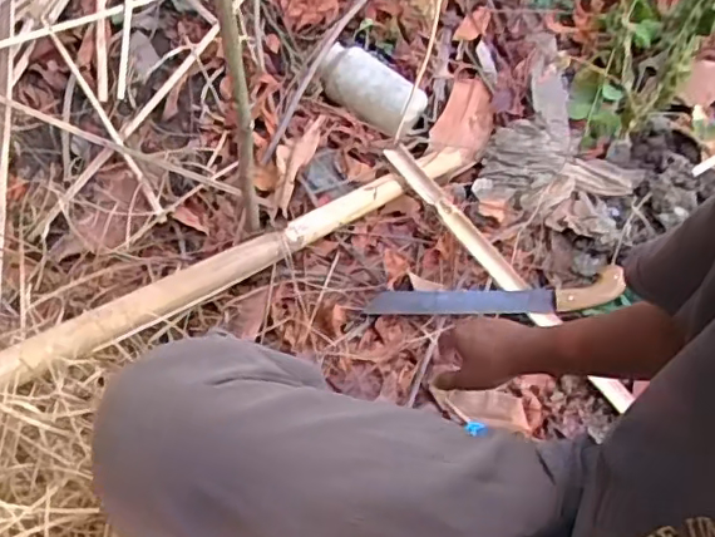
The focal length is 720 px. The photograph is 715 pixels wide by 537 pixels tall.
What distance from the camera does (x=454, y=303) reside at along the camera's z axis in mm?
904

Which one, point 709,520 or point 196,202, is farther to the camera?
point 196,202

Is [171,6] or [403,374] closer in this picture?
[403,374]

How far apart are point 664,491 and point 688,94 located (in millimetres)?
1086

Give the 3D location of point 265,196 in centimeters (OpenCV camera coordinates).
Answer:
(-12.2, -9.6, 95.0)

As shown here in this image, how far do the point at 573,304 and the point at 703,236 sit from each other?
49.0 cm

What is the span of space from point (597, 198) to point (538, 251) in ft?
0.482

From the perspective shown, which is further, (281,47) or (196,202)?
(281,47)

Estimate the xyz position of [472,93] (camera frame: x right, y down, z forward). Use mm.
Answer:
(182, -277, 1133)

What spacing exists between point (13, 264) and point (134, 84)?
1.062ft

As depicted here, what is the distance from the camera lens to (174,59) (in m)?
1.082

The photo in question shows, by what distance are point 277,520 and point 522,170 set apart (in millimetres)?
754

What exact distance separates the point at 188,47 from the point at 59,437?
642mm

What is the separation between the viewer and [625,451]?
1.336 feet

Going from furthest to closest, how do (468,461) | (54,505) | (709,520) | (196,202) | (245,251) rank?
(196,202), (245,251), (54,505), (468,461), (709,520)

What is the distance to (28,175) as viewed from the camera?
949mm

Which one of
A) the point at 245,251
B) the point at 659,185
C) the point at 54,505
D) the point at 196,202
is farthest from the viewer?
the point at 659,185

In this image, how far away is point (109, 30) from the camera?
1051 millimetres

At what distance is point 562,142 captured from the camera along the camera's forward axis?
1.075 m

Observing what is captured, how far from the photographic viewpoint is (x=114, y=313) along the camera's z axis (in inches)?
29.84

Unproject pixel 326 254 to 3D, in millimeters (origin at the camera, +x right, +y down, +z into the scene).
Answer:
(-40, -19, 934)

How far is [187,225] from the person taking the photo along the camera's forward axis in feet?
3.070

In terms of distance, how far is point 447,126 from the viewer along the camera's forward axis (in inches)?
42.42
